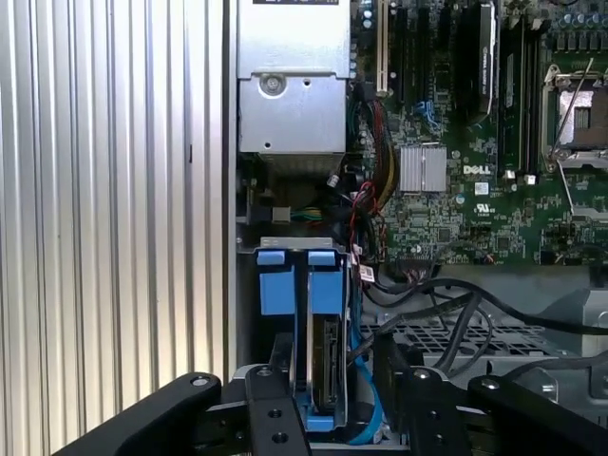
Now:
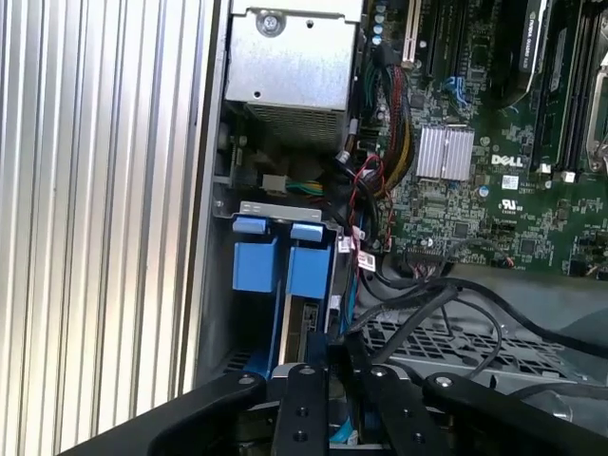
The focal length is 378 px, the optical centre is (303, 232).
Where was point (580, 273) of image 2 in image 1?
[550, 261]
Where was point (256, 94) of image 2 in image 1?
[267, 145]
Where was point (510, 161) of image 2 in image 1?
[479, 169]
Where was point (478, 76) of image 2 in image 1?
[443, 98]
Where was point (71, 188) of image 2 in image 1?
[76, 234]
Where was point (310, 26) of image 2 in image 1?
[307, 83]
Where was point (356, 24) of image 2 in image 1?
[346, 79]
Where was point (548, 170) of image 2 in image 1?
[513, 176]
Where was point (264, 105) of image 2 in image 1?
[274, 154]
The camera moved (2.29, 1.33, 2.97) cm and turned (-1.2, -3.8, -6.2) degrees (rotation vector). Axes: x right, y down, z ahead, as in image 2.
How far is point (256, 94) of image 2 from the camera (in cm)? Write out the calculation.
Match in image 1: (267, 145)
Lens distortion: small
With the camera's turn undone = (267, 145) rotated by (1.2, 3.8, 6.2) degrees = (302, 135)
Shift in x = 302 - 256 = 46 px
Pixels from centre = 302 - 303 = -1 px
Depth = (focal length * move right - pixels from centre * move ahead) / shift = (378 * 2.29 - (-1) * 2.97) / 46 = (865.62 - (-2.97)) / 46 = 868.59 / 46 = 18.9 cm
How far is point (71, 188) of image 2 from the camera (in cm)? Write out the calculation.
Match in image 1: (76, 234)
Lens distortion: small
With the camera's turn undone = (76, 234) rotated by (1.2, 3.8, 6.2) degrees = (110, 204)
Shift in x = 110 - 71 = 39 px
Pixels from centre = 110 - 303 = -193 px
Depth = (focal length * move right - pixels from centre * move ahead) / shift = (378 * 2.29 - (-193) * 2.97) / 39 = (865.62 - (-573.21)) / 39 = 1438.83 / 39 = 36.9 cm
